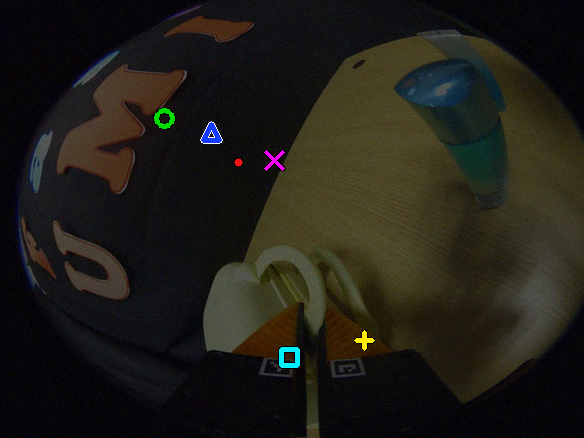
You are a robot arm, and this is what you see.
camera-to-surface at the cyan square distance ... 7 centimetres
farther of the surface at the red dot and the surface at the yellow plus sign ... The surface at the red dot
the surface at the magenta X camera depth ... 56 centimetres
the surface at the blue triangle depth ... 44 centimetres
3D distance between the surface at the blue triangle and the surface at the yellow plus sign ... 55 centimetres
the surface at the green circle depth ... 36 centimetres
